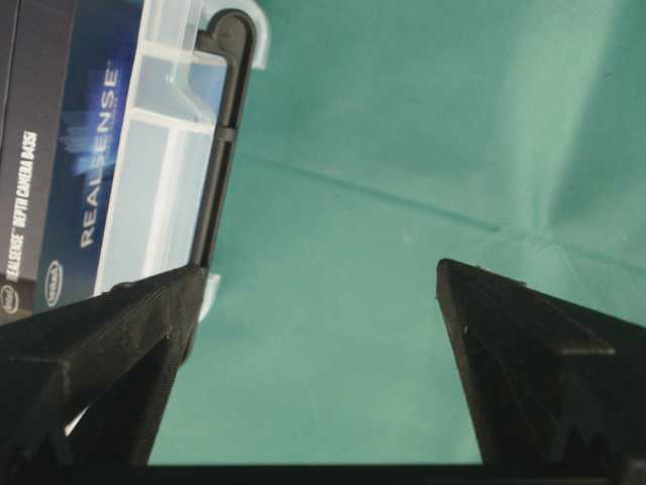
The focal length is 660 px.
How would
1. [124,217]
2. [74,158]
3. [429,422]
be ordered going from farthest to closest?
1. [429,422]
2. [74,158]
3. [124,217]

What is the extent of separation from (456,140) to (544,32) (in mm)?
71

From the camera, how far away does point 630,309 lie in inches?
14.51

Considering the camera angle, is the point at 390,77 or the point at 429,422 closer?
the point at 390,77

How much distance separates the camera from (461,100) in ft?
1.163

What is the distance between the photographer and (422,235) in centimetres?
37.2

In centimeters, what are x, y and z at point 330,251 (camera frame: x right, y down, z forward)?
(0.6, 0.1, 37.9)

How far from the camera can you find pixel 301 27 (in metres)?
0.354

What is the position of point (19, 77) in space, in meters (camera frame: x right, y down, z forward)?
(-0.113, -0.065, 0.248)

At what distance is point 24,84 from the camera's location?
0.814 feet

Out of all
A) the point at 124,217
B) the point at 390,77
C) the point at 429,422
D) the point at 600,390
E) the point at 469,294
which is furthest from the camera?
the point at 429,422

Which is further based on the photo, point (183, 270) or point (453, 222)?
point (453, 222)

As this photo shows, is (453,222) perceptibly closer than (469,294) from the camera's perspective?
No

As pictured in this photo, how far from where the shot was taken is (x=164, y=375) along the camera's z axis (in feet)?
0.449

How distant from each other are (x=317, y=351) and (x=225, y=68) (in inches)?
7.57

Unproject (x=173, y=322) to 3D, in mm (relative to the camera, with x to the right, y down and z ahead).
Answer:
(-32, 16, 142)

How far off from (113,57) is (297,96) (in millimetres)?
110

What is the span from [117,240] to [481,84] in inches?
8.83

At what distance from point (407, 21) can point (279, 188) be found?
11.4 cm

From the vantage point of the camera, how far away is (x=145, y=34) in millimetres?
199

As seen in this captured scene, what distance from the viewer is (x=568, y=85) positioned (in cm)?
34.7

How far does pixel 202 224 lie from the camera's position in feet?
0.887

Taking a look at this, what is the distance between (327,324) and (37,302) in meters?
0.170
